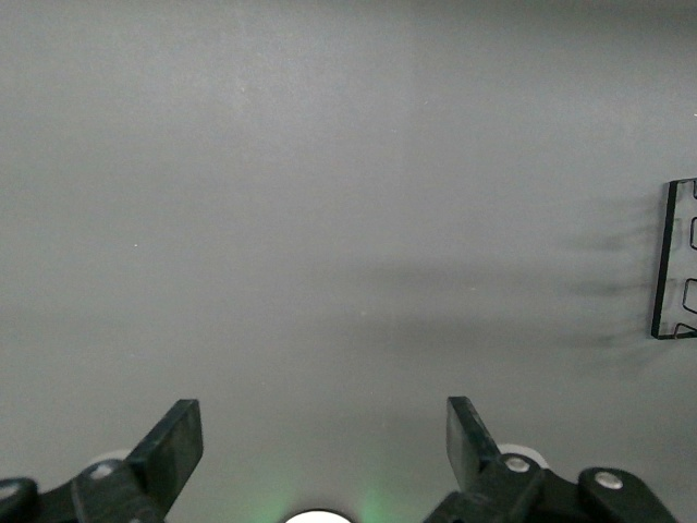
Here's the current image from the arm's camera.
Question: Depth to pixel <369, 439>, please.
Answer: 64.9 cm.

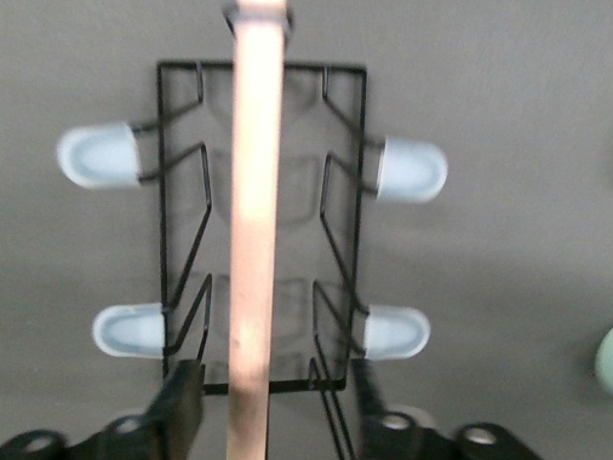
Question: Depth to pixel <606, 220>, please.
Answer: 34.2 cm.

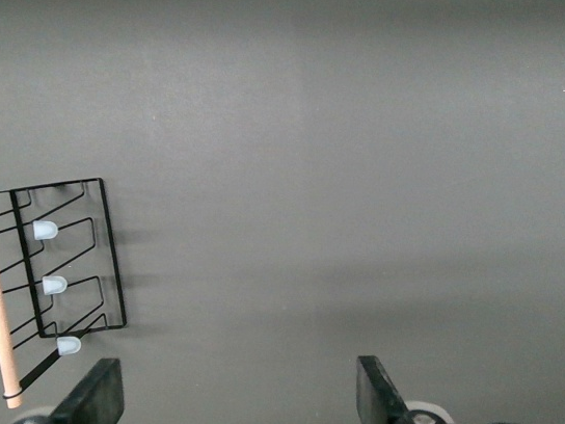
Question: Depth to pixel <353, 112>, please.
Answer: 57.7 cm.

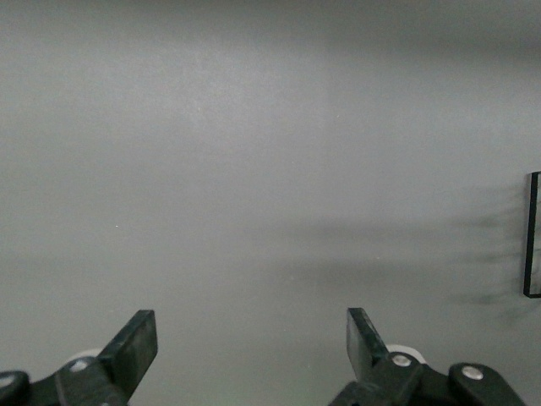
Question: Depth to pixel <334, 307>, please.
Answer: 60.0 cm.

